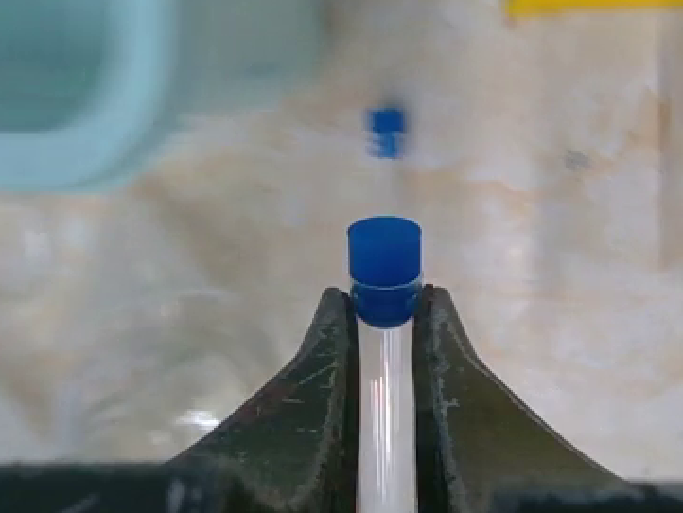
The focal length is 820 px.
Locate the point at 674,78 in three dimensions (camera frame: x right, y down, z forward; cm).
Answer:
(11.0, -5.9, 25.7)

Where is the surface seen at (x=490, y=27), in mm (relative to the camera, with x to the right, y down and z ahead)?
(52, -80, 276)

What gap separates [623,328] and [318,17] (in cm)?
15.4

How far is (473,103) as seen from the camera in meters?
0.282

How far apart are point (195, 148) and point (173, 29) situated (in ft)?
0.546

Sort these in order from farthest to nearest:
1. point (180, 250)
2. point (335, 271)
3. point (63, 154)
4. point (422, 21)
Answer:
point (180, 250), point (335, 271), point (422, 21), point (63, 154)

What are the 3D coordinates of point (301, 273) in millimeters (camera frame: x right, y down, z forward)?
(-14, 6, 316)

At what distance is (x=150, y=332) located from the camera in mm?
343

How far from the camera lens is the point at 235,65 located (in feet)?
0.712

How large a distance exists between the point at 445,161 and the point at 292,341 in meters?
0.093

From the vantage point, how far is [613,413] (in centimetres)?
28.3

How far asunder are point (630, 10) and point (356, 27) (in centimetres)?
9.6

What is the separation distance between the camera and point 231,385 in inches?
13.14

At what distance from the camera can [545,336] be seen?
28.7 centimetres

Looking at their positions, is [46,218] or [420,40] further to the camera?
[46,218]

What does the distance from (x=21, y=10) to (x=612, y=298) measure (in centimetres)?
25.6

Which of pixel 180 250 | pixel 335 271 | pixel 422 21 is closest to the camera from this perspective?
pixel 422 21

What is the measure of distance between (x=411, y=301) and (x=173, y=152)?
0.214 meters

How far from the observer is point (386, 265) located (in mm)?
134

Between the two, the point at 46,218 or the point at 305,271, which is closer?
the point at 305,271

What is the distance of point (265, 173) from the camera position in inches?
12.37

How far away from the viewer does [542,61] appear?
0.271m

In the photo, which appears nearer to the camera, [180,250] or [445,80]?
[445,80]
